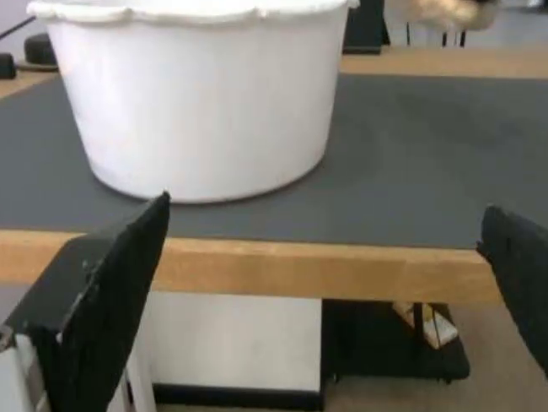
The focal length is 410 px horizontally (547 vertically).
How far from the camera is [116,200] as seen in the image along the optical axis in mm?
298

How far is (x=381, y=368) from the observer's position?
123.6 centimetres

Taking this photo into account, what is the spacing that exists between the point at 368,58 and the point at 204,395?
2.914 ft

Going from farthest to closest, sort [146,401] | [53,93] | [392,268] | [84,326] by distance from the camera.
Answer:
1. [146,401]
2. [53,93]
3. [392,268]
4. [84,326]

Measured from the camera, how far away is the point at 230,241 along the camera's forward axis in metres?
0.26

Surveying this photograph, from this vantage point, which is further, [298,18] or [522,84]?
[522,84]

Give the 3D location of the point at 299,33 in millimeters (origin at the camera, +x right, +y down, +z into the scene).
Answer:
(16, -81, 258)

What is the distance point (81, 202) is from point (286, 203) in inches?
5.73

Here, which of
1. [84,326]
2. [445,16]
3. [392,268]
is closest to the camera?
[84,326]

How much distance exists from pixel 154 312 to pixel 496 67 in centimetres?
94.4

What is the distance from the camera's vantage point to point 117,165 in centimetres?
28.4

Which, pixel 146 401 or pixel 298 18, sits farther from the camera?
pixel 146 401

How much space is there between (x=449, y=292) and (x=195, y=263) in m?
0.16

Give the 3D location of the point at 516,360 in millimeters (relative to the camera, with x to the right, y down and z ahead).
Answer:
(806, 385, 1316)

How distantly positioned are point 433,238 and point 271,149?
115 millimetres

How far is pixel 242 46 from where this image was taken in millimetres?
242

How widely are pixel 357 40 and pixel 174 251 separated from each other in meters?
0.57

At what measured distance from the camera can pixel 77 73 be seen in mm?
265

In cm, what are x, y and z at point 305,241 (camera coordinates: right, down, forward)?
(2.0, 1.6, 25.6)

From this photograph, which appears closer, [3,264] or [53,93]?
[3,264]

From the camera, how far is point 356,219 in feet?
0.90

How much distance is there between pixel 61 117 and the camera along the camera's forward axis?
0.45 meters

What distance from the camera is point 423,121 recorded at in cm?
42.7
